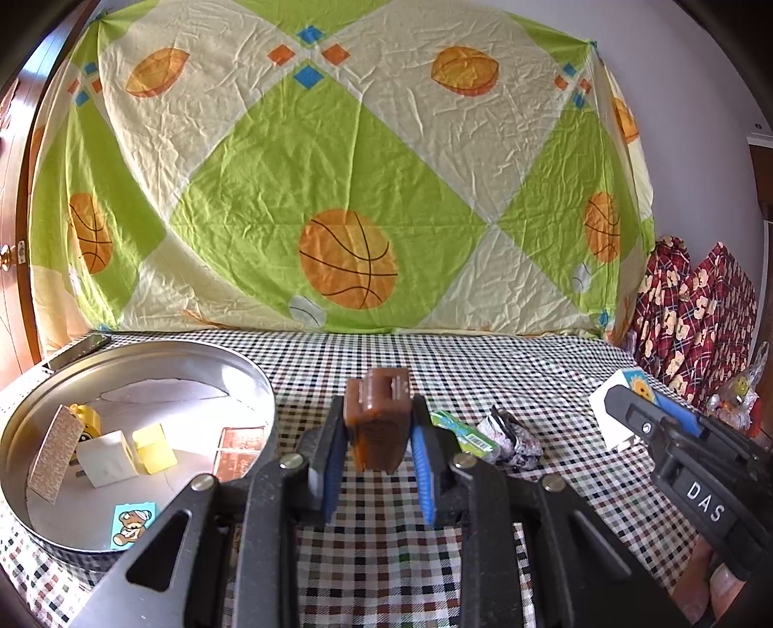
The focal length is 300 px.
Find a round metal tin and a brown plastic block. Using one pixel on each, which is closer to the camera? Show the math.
Round metal tin: pixel (247, 377), depth ≈ 25.5 cm
Brown plastic block: pixel (378, 421), depth ≈ 10.4 cm
Compare the depths: 10.4 < 25.5
Closer to the camera: brown plastic block
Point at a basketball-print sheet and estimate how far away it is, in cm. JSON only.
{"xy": [338, 193], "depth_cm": 40.5}
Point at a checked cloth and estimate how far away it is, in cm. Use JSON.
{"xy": [483, 367], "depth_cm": 41.8}
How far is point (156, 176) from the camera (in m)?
0.336
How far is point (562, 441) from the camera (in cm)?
25.3
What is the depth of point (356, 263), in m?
0.448
